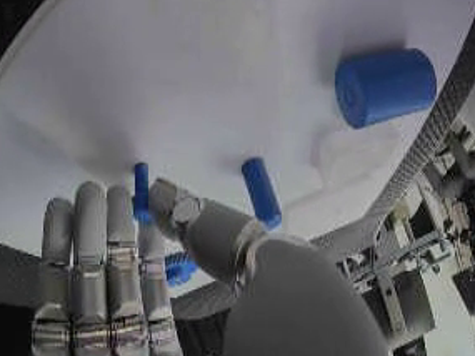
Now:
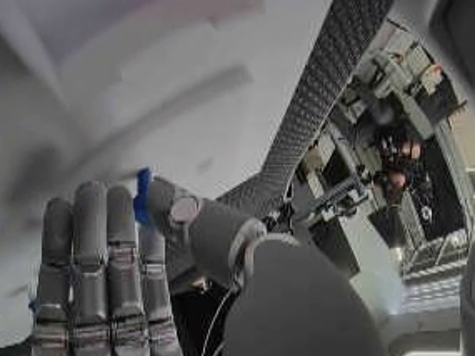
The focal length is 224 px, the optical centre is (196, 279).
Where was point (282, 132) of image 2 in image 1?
[379, 195]
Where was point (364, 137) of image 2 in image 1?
[453, 191]
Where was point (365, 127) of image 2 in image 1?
[454, 180]
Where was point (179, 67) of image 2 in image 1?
[347, 172]
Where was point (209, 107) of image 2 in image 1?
[351, 186]
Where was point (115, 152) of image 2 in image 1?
[312, 198]
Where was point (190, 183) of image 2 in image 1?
[327, 219]
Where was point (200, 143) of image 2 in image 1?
[341, 200]
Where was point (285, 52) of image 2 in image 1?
[387, 163]
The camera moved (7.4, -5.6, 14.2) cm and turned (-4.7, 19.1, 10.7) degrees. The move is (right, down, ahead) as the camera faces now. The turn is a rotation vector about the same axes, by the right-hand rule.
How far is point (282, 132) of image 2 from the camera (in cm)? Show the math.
Match in image 1: (379, 195)
Lens distortion: too large to triangulate
Depth ≈ 19.6 cm
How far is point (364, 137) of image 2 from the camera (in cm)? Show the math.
Match in image 1: (453, 191)
Lens distortion: too large to triangulate
Depth ≈ 164.4 cm
